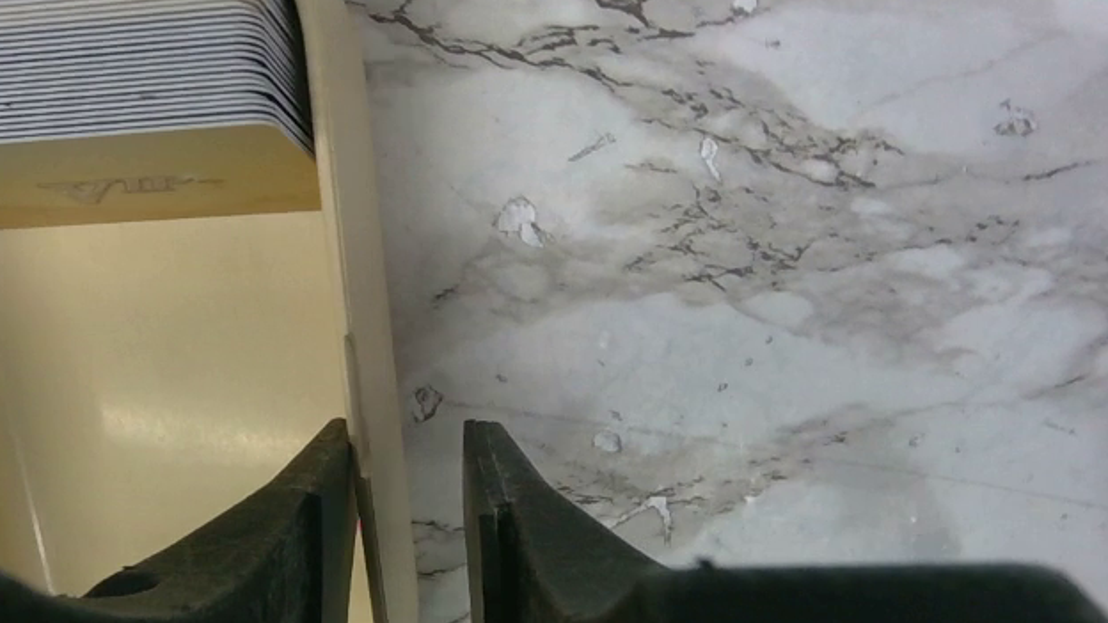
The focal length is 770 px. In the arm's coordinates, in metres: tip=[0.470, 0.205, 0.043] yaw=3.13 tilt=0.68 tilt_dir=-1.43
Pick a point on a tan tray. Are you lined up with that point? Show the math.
Tan tray: at (86, 375)
Spot straight below the gripper: (431, 398)
Gap right in the picture ≈ -0.080 m
Gap up in the picture ≈ 0.005 m
Picture right, in the arm's axes = (cos(yaw), sin(yaw)) = (cos(3.13), sin(3.13)) = (-1.000, 0.012)
Picture up, in the arm's axes = (-sin(yaw), cos(yaw)) = (-0.012, -1.000)
Move = gap right × picture right + gap up × picture up = -0.080 × (-1.000, 0.012) + 0.005 × (-0.012, -1.000) = (0.080, -0.006) m
Target = tip + move = (0.470, 0.205) + (0.080, -0.006) = (0.550, 0.199) m
Length of the move = √(0.080² + (-0.006)²) = 0.080 m
Lined up (within 0.02 m)? 0.080 ≥ 0.02, so no
